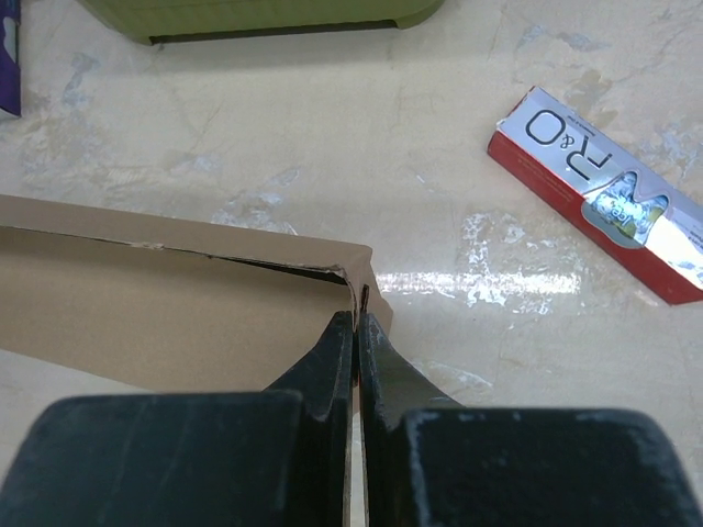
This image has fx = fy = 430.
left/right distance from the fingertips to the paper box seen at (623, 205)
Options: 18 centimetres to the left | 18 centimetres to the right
18 centimetres to the right
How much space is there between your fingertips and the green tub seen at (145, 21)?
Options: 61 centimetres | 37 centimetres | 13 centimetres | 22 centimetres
37 centimetres
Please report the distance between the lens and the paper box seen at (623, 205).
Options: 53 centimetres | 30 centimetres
30 centimetres
